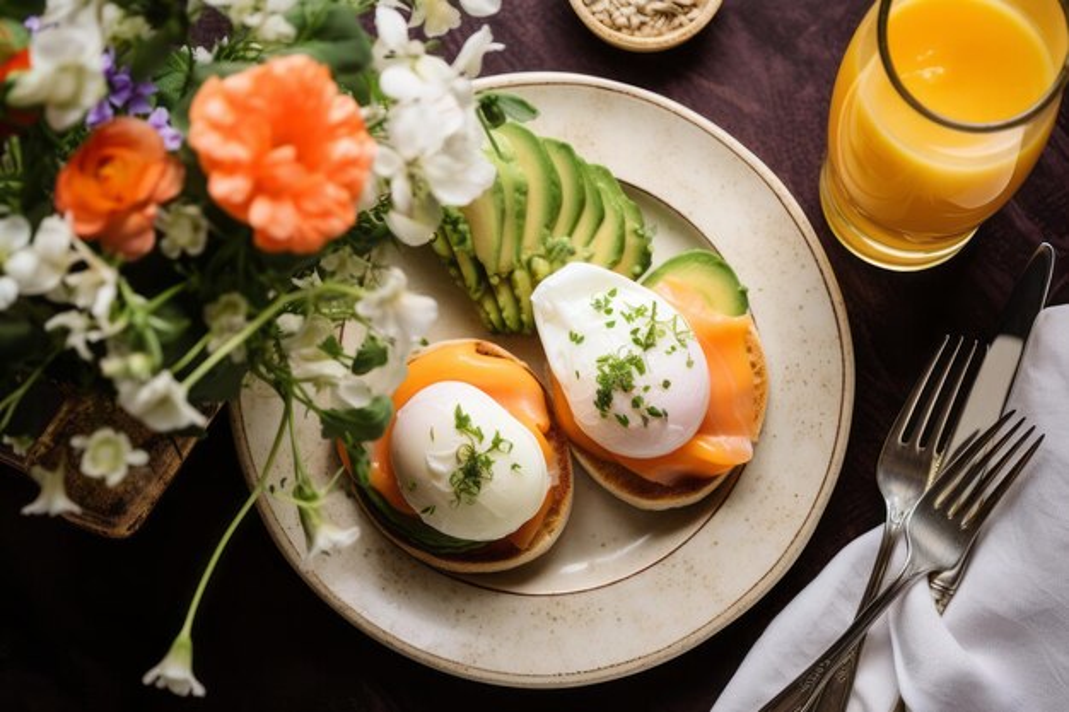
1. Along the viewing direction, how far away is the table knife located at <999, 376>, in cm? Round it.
77 centimeters
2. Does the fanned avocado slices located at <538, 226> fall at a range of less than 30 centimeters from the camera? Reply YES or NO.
NO
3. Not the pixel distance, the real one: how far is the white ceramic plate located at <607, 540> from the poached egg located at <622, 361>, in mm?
90 millimeters
